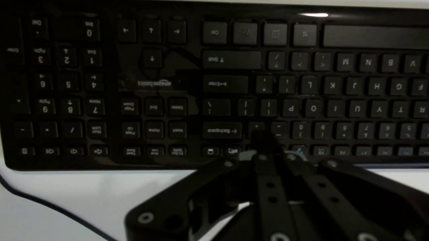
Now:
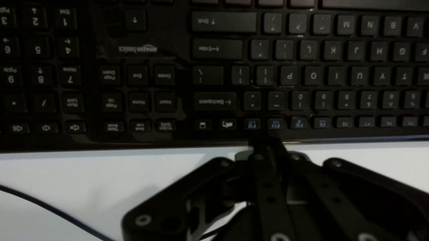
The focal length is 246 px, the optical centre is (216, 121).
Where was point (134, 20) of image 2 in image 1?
[152, 59]
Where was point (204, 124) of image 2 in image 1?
[212, 150]
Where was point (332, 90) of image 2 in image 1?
[331, 121]
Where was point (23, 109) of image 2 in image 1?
[55, 135]
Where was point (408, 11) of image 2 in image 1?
[405, 50]
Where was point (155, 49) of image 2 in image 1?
[170, 83]
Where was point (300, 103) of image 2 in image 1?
[300, 132]
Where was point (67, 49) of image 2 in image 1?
[93, 83]
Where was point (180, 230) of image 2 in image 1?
on the gripper
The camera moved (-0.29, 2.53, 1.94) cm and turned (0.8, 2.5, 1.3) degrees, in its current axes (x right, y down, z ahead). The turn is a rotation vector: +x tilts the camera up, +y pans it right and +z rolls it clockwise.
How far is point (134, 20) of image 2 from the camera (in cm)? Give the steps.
Match in image 1: (152, 59)
Lens distortion: small
Corrected for the turn = (152, 59) rotated by (-0.8, -2.5, -1.3) degrees = (139, 63)
Parallax in y = 63 - 20 = 43 px
Pixels from centre = 63 - 121 = -58 px
Depth = (focal length · move down - pixels from centre · move ahead) / parallax = (246 · 2.53 - (-58) · 1.94) / 43 = (622.38 - (-112.52)) / 43 = 734.9 / 43 = 17.1 cm
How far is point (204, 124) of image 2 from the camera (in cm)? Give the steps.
Match in image 1: (212, 150)
Lens distortion: small
Corrected for the turn = (212, 150) rotated by (-0.8, -2.5, -1.3) degrees = (202, 154)
Parallax in y = 154 - 124 = 30 px
Pixels from centre = 154 - 121 = 33 px
Depth = (focal length · move down - pixels from centre · move ahead) / parallax = (246 · 2.53 - 33 · 1.94) / 30 = (622.38 - 64.02) / 30 = 558.36 / 30 = 18.6 cm
